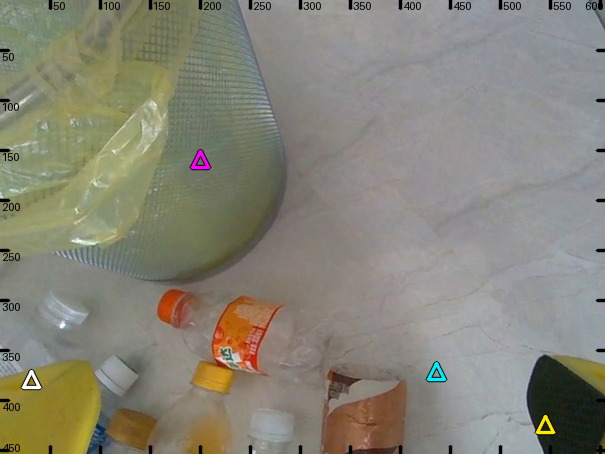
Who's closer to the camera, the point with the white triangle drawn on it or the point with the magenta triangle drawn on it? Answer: the point with the white triangle drawn on it
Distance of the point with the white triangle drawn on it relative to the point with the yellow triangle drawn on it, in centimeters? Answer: ~10.1 centimetres
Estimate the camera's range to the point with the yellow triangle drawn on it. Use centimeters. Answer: ~8.8 centimetres
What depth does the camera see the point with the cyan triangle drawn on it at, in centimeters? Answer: ~34.7 centimetres
